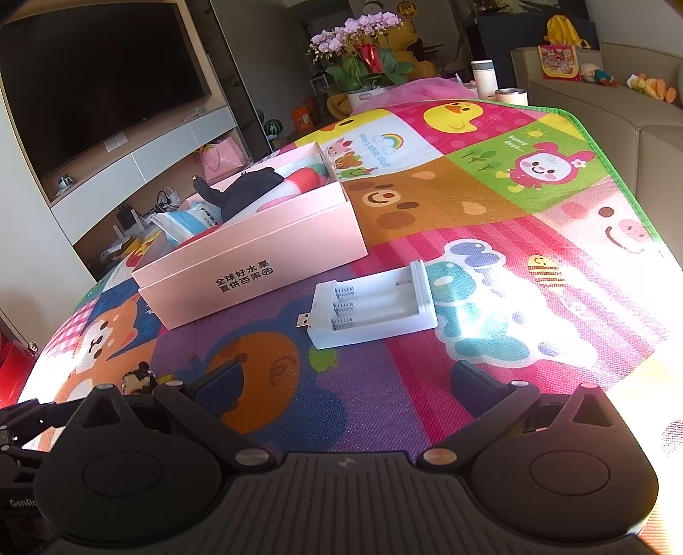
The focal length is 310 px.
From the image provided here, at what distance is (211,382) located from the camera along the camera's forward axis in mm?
100

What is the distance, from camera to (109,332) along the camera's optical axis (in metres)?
0.318

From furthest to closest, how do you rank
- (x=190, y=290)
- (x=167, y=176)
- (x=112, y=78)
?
(x=167, y=176)
(x=112, y=78)
(x=190, y=290)

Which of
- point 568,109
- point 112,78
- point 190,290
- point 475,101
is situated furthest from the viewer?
point 112,78

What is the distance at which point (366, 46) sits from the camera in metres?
0.982

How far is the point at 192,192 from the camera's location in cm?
205.9

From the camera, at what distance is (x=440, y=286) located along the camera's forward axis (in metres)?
0.208

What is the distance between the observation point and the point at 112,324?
329 millimetres

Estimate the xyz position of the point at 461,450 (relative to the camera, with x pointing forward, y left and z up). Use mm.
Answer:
(58, -24, -35)

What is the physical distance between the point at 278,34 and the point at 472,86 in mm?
4321

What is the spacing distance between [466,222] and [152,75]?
2.193m

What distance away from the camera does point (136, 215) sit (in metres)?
1.559

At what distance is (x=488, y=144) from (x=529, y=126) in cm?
9.8

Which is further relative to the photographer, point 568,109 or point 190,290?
point 568,109

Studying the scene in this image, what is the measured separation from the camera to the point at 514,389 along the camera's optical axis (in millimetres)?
85

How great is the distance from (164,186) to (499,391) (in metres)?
2.273

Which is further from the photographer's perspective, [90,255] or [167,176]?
[167,176]

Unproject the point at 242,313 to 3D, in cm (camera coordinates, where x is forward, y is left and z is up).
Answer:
(25.2, 8.6, -2.1)

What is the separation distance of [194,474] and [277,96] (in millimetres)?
4472

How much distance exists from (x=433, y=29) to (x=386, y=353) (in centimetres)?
566.3

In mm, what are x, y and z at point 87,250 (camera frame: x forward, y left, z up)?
(1216, 1314, 188)

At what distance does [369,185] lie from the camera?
396mm

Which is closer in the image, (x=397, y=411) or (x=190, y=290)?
(x=397, y=411)
